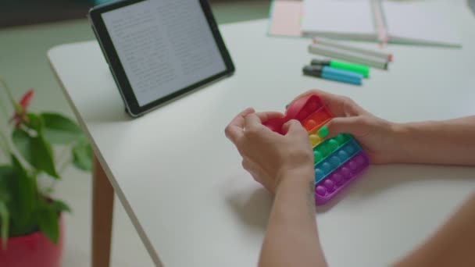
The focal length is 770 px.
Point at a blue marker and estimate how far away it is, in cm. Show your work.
Location: (333, 74)
Opposite edges: (303, 68), (362, 80)
Span in pixels = sqrt((362 - 303)^2 + (80 - 68)^2) = 60 px
Real span: about 11.6 cm
Distance from the camera = focal length * real span / span in pixels = 770 * 11.6 / 60 = 148.9 cm
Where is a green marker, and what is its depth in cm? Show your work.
Location: (343, 66)
Opposite edges: (312, 60), (369, 71)
Span in pixels = sqrt((369 - 312)^2 + (71 - 60)^2) = 58 px
Real span: about 11.4 cm
Distance from the camera = focal length * real span / span in pixels = 770 * 11.4 / 58 = 151.3 cm
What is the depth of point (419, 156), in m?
1.279
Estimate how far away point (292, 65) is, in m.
1.538
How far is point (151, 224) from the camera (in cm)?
115.2
